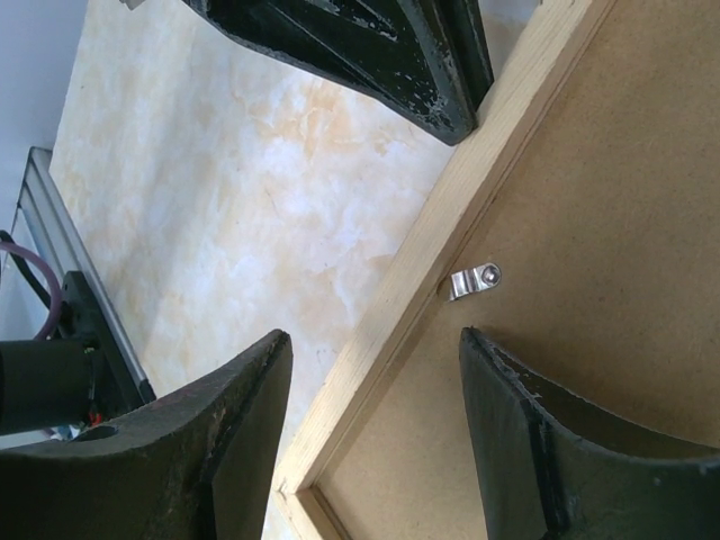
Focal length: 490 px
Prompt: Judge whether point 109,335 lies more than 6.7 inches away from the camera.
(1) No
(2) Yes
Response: 2

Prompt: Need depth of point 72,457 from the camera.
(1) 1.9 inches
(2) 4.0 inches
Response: 1

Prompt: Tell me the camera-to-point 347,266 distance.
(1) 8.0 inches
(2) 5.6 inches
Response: 1

